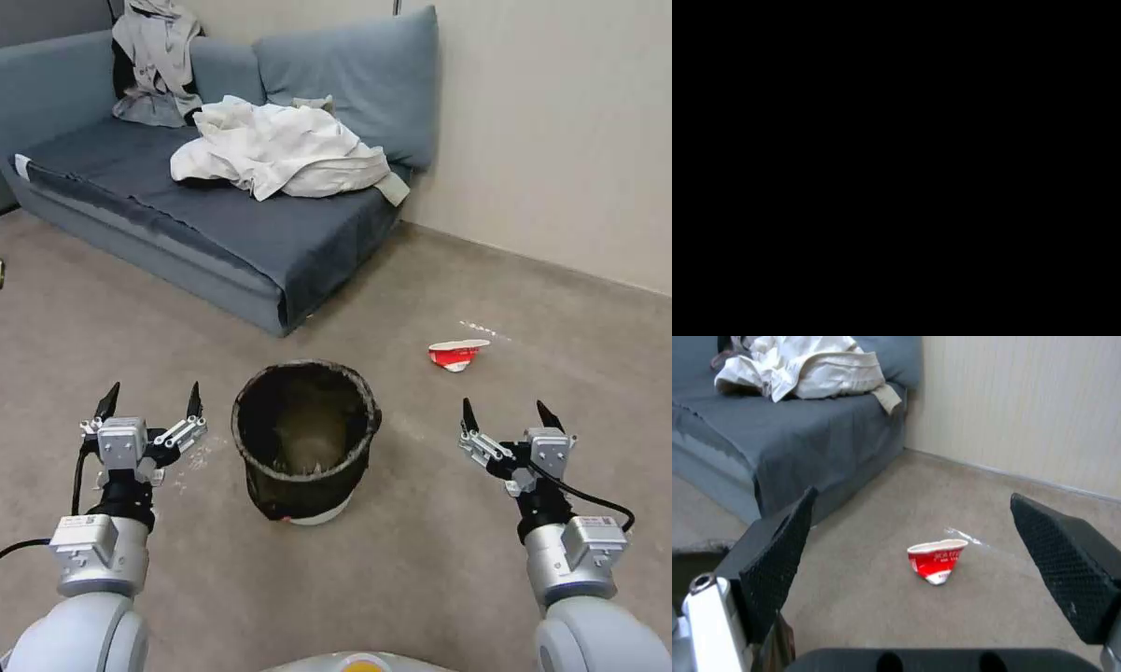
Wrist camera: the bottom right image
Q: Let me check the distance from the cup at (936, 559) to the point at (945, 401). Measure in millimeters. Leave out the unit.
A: 684
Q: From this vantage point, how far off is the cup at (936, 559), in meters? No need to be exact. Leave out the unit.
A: 0.63
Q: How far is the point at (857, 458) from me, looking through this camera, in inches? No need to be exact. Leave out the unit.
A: 33
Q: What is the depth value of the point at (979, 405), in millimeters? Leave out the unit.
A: 1024
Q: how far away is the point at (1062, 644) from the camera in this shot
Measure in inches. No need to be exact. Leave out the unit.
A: 20
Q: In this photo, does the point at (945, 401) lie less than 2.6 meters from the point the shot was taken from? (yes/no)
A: yes
